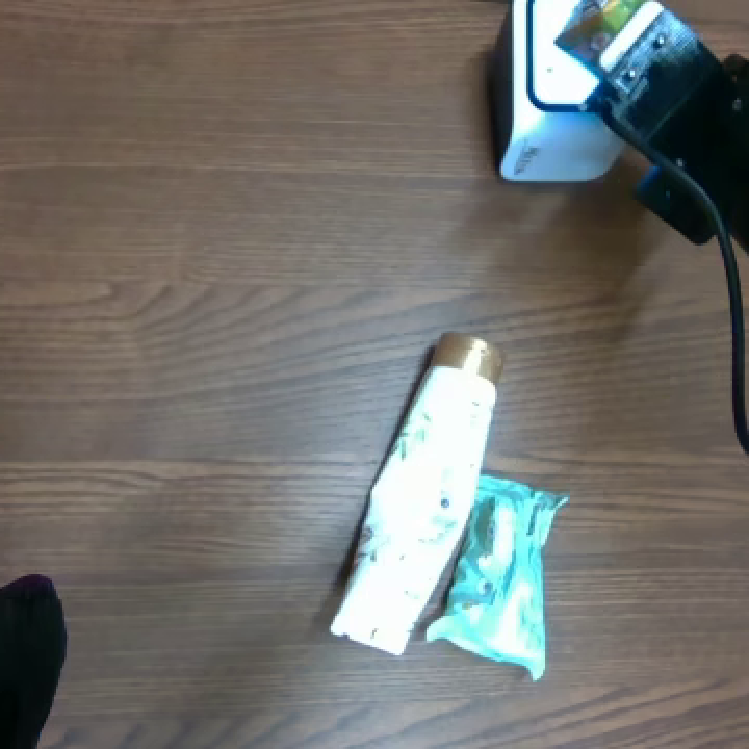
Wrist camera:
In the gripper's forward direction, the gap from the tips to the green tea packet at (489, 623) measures 9.5 inches.
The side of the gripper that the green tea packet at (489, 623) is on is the right.
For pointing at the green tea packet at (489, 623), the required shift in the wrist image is down.
